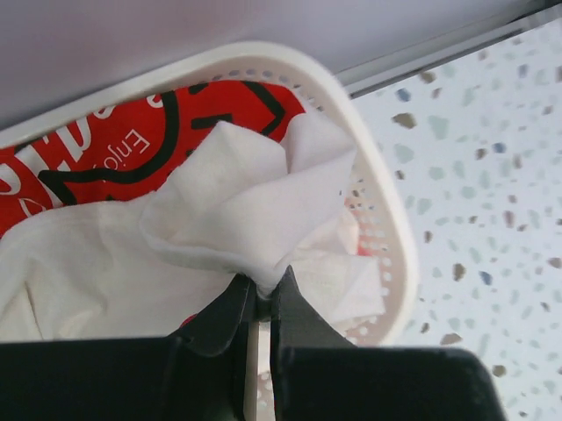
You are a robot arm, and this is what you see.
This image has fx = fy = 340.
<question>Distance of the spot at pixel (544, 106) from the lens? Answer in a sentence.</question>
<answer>Relative to the camera, the spot at pixel (544, 106) sits at a depth of 394 millimeters.</answer>
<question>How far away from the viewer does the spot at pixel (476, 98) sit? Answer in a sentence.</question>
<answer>The image puts the spot at pixel (476, 98) at a depth of 368 millimeters.</answer>
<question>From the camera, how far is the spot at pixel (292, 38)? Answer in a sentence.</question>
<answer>Relative to the camera, the spot at pixel (292, 38) sits at a depth of 239 millimeters.</answer>
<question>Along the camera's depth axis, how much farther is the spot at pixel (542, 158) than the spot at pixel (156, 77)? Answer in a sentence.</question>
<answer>The spot at pixel (542, 158) is more remote from the camera than the spot at pixel (156, 77) by 195 millimeters.</answer>
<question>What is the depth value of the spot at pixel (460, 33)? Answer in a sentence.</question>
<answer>The spot at pixel (460, 33) is at a depth of 370 millimeters.</answer>
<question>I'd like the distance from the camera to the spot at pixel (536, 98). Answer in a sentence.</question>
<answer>From the lens, the spot at pixel (536, 98) is about 390 millimeters away.</answer>
